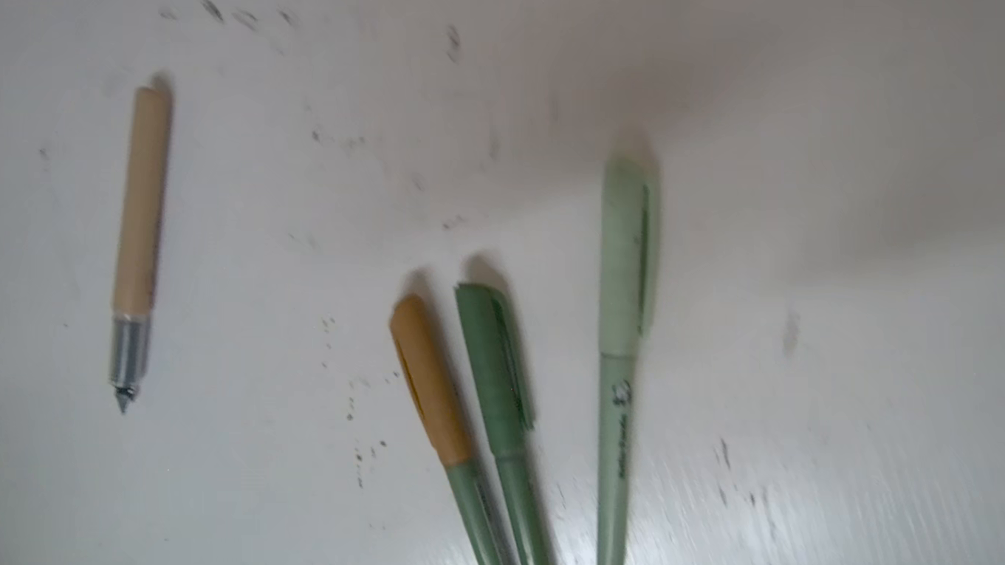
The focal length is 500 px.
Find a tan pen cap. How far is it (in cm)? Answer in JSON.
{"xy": [423, 365], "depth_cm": 17.4}
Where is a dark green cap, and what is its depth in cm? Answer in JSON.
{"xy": [487, 319], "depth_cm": 16.8}
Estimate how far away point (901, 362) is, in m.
0.16
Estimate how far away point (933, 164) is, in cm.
14.6
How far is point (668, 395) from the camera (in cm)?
17.1
